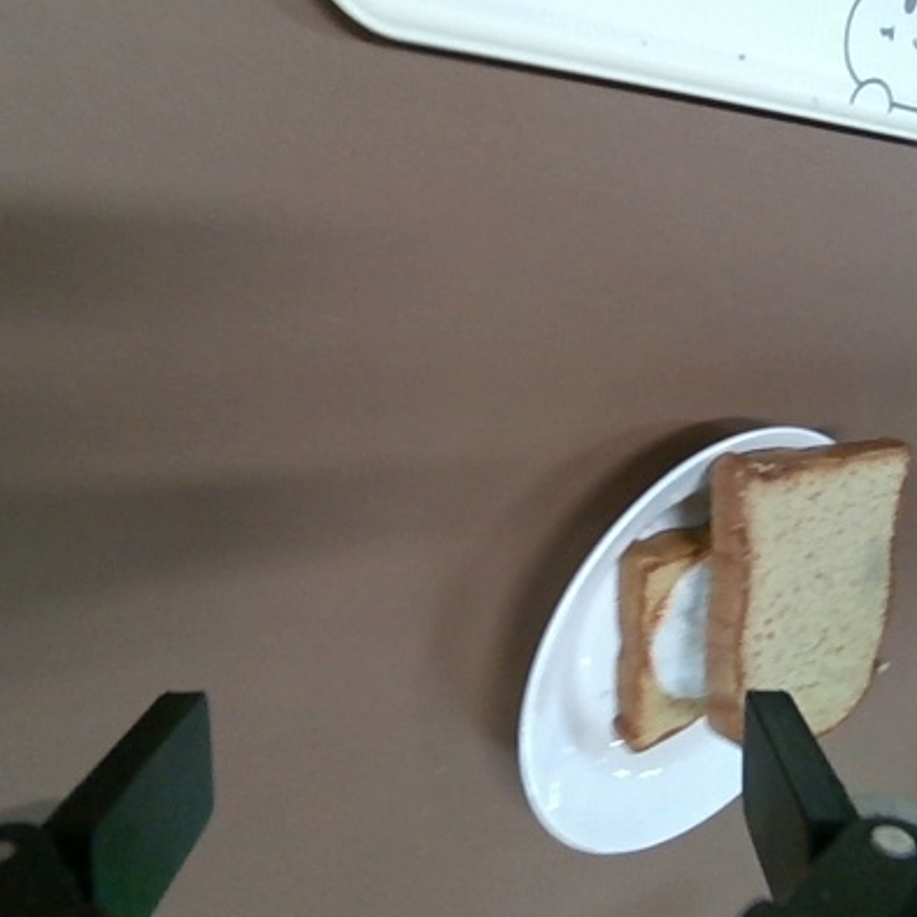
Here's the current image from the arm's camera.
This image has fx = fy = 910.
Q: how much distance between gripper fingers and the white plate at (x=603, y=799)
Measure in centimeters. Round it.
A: Roughly 30 cm.
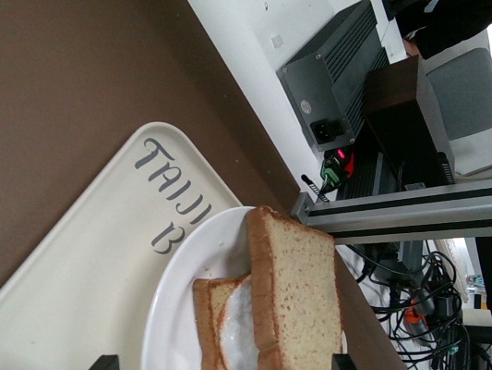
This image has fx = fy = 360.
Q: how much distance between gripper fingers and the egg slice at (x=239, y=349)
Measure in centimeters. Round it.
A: Roughly 12 cm.
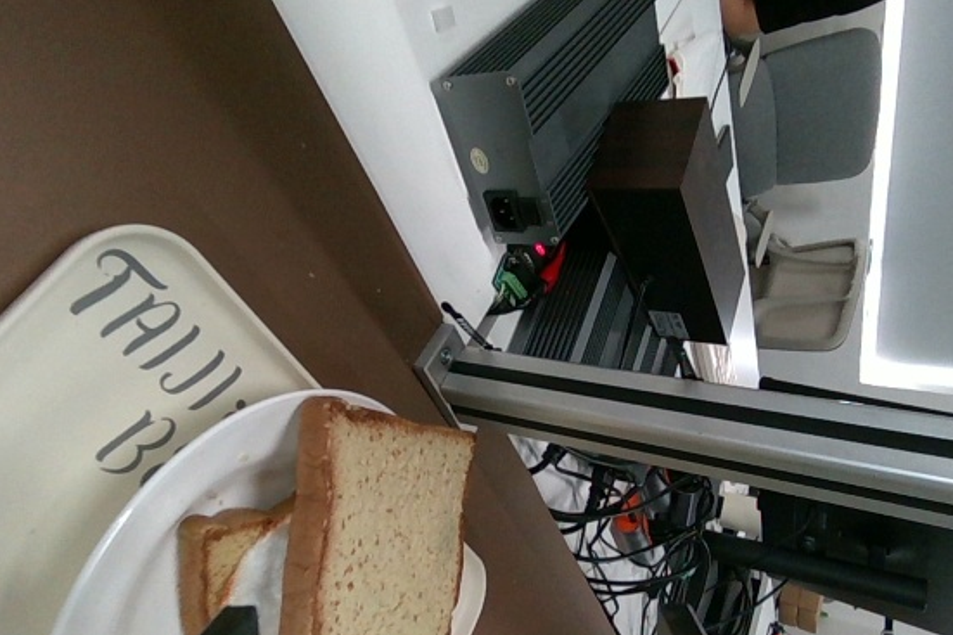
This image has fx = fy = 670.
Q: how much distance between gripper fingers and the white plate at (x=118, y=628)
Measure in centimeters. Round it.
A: Roughly 19 cm.
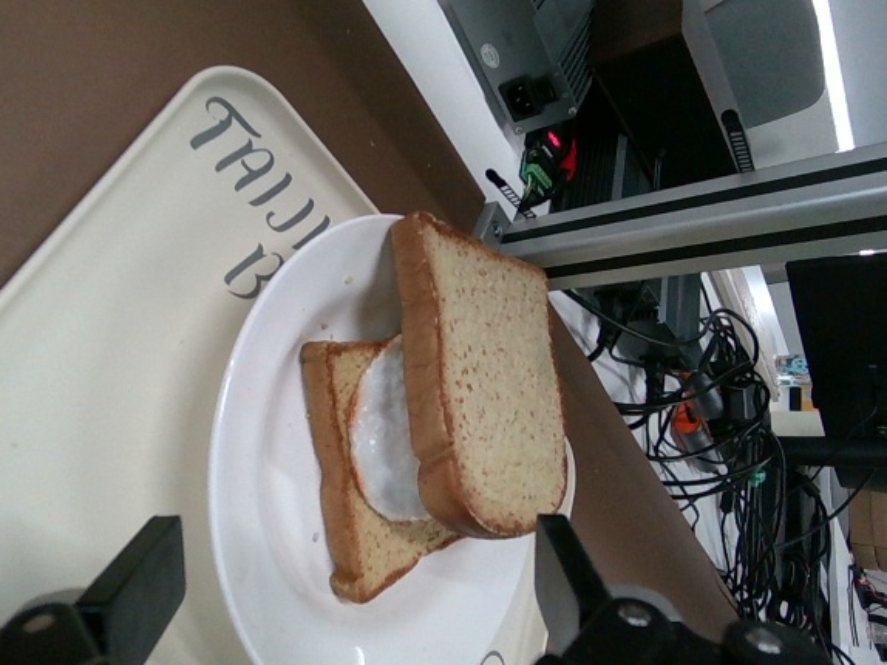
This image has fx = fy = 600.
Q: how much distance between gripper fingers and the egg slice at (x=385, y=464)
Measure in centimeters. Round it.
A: Roughly 10 cm.
